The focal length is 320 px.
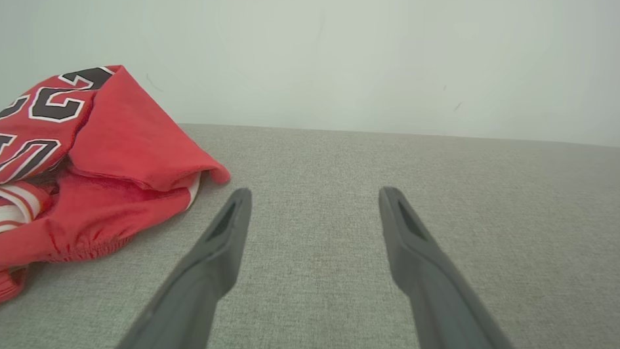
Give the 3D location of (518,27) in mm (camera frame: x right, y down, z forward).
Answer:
(363, -257, 546)

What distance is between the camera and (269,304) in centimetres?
20.5

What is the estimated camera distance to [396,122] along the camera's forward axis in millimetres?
634

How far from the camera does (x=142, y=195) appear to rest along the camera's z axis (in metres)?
0.25

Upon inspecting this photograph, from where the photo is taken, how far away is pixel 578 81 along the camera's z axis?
0.58 meters

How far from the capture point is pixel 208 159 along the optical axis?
29.2cm

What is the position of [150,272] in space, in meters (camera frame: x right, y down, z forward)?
(-0.115, 0.071, 0.223)

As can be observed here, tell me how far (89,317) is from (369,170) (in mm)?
276

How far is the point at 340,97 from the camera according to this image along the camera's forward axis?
0.62m

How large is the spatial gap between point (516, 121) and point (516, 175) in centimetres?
34.2

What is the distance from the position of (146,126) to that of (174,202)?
0.07m

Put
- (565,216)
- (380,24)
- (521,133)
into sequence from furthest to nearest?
(521,133) → (380,24) → (565,216)

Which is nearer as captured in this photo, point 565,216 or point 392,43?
point 565,216

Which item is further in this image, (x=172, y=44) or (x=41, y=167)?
(x=172, y=44)

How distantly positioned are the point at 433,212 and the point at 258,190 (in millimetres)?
166

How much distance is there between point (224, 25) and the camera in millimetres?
563

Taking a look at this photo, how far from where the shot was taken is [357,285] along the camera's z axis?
0.719ft

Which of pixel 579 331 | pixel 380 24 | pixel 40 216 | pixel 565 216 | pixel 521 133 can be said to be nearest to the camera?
pixel 579 331

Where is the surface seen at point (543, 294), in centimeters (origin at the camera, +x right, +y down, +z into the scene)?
(16.6, 8.5, 21.5)

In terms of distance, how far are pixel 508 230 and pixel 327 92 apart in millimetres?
424

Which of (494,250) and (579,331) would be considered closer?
(579,331)

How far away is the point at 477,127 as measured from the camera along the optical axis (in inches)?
24.91

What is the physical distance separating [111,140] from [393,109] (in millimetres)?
503
